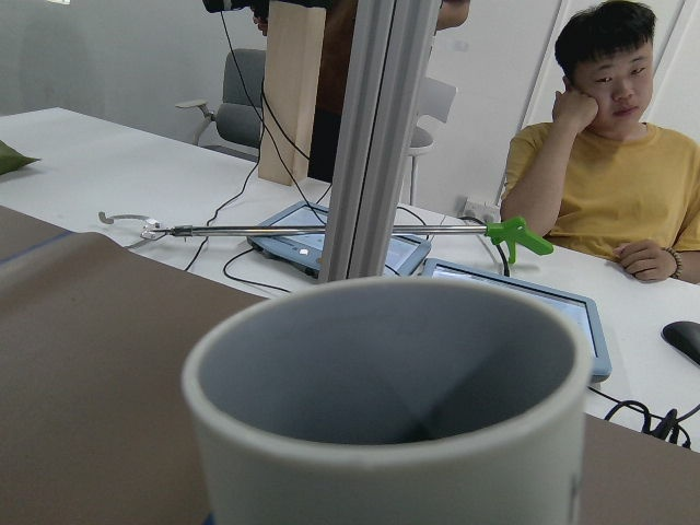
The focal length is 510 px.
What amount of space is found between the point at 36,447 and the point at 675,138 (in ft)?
4.60

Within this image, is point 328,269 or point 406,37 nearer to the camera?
point 406,37

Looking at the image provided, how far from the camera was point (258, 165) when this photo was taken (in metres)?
1.24

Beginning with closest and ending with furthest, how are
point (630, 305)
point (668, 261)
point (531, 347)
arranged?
point (531, 347) < point (630, 305) < point (668, 261)

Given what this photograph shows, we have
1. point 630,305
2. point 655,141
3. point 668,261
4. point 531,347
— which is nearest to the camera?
point 531,347

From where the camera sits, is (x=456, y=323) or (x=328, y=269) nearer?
(x=456, y=323)

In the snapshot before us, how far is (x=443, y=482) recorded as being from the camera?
8.3 cm

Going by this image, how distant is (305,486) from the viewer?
83 mm

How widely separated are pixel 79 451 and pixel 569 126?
1086 mm

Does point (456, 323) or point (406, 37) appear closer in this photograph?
point (456, 323)

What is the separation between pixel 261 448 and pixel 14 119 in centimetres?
158.9

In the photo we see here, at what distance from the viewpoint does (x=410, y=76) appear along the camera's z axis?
42.0 centimetres

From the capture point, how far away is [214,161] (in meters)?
1.30

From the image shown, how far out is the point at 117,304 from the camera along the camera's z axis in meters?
0.56

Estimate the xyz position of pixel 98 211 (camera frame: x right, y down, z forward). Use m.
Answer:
(-0.480, -0.094, 0.961)

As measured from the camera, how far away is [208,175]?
1.21 meters

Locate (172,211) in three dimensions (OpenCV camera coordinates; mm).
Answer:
(-358, -98, 1011)

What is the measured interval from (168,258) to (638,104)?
104.6 cm

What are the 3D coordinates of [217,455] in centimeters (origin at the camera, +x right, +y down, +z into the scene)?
(-2.4, 3.5, 9.2)

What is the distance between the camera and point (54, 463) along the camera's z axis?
378 mm

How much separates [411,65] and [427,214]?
0.79 meters

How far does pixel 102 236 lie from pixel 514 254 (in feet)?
2.42

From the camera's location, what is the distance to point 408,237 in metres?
0.98
